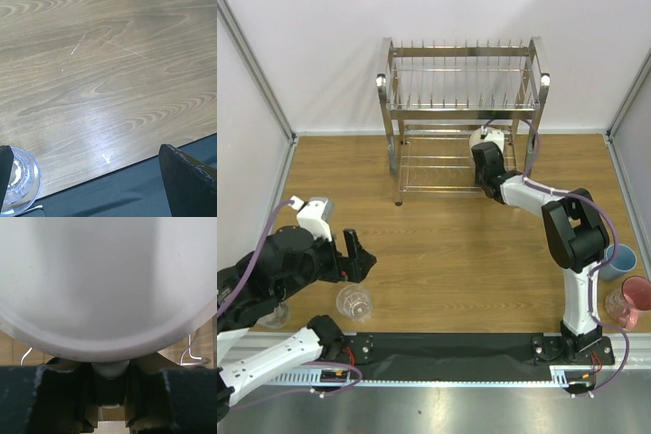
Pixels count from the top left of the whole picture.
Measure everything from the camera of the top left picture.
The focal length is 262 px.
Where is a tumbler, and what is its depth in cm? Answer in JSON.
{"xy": [21, 177], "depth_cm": 39.8}
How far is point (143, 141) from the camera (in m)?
0.477
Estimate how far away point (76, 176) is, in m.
0.432
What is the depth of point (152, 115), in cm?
48.7
